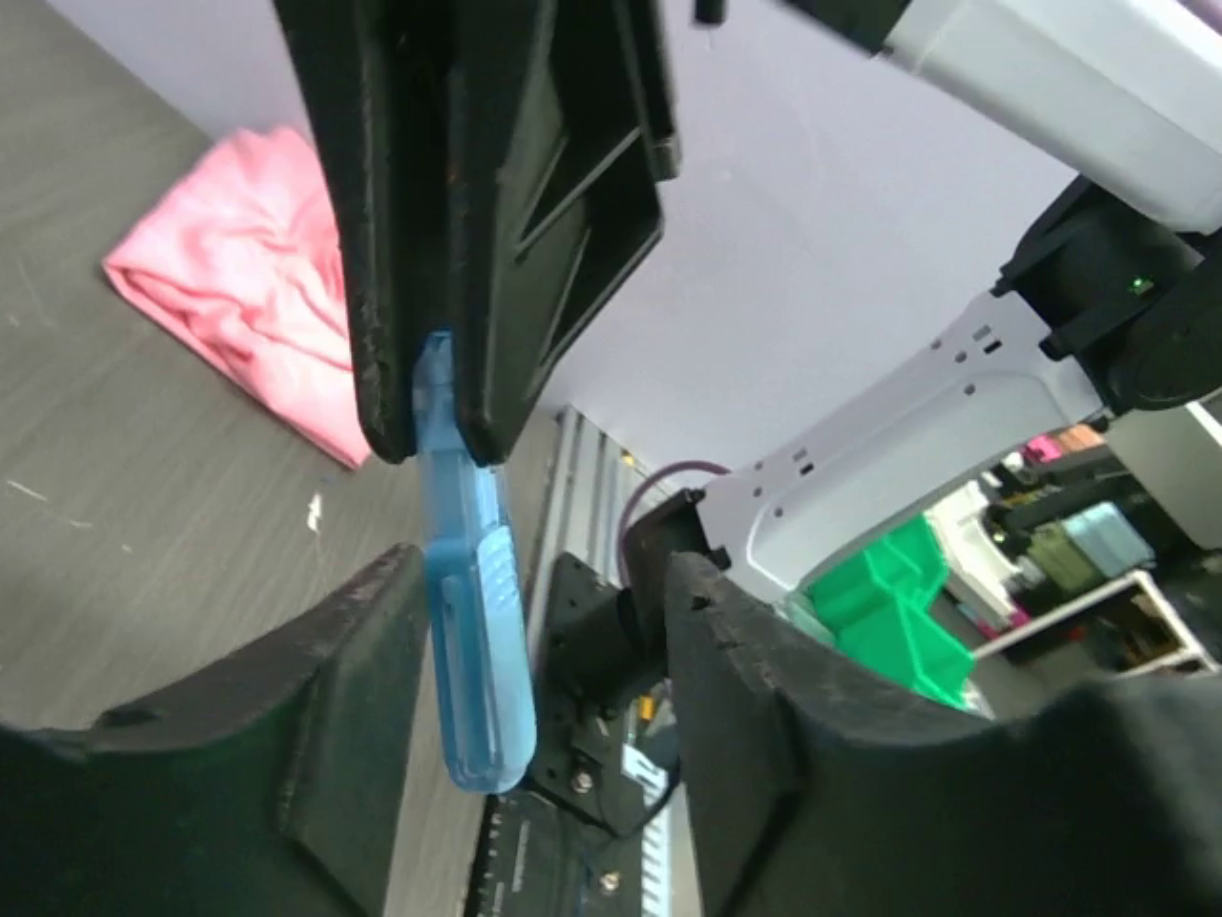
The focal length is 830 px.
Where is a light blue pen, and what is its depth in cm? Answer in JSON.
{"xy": [470, 564], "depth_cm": 14.7}
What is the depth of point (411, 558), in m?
0.137
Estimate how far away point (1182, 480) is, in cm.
94.4
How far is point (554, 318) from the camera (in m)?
0.163
